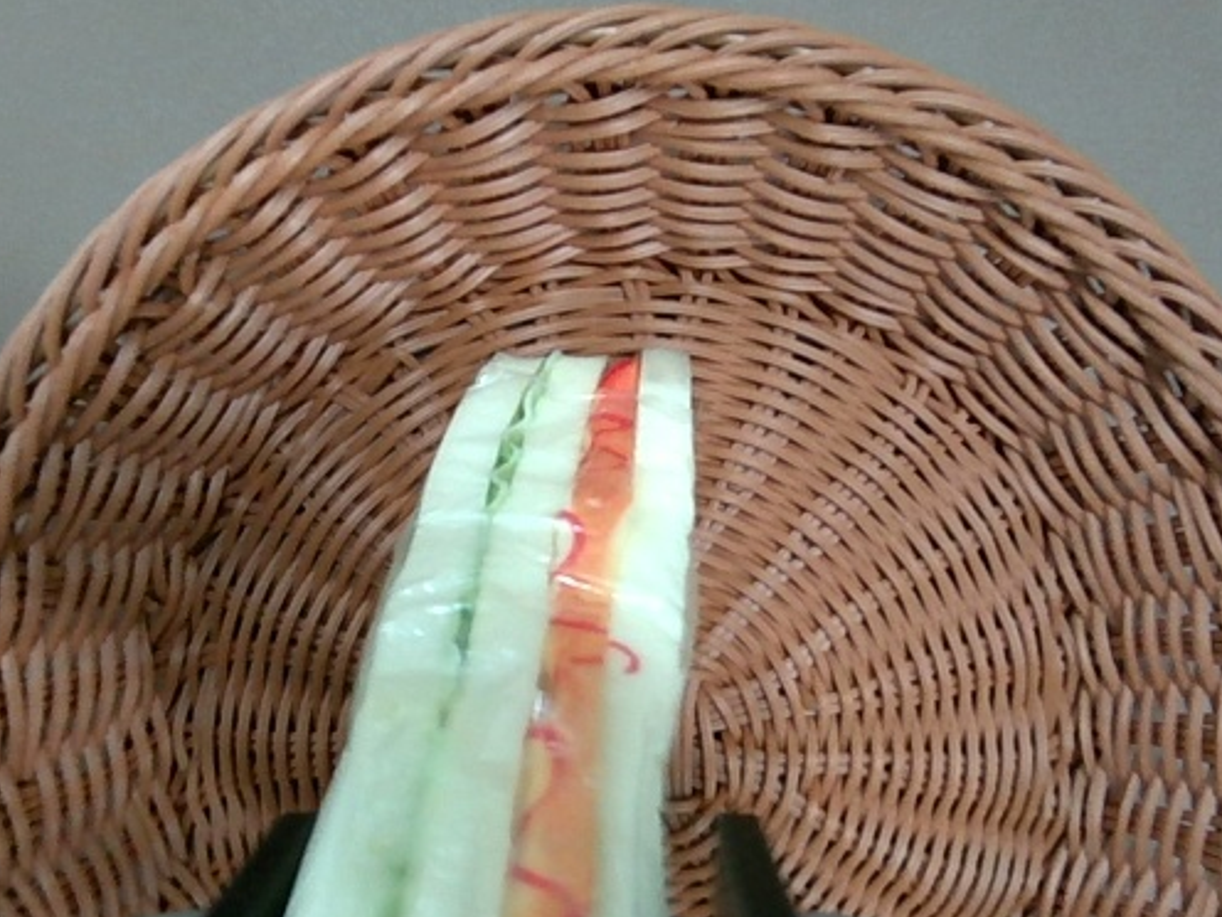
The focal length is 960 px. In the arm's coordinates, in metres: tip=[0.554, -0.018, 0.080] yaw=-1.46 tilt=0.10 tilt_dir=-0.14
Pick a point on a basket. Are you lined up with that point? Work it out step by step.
Basket: pixel (986, 435)
Where the gripper would land: (527, 851)
Offset right in the picture: about 0.108 m
Offset up in the picture: about 0.074 m
Picture right, in the arm's axes = (cos(yaw), sin(yaw)) = (cos(-1.46), sin(-1.46)) = (0.111, -0.994)
Picture up, in the arm's axes = (-sin(yaw), cos(yaw)) = (0.994, 0.111)
Move = offset right * picture right + offset up * picture up = 0.108 * (0.111, -0.994) + 0.074 * (0.994, 0.111) = (0.086, -0.099) m
Target = tip + move = (0.554, -0.018) + (0.086, -0.099) = (0.640, -0.117) m
Length of the move = sqrt(0.086^2 + (-0.099)^2) = 0.131 m
Lined up (within 0.02 m)? 0.131 >= 0.02, so no
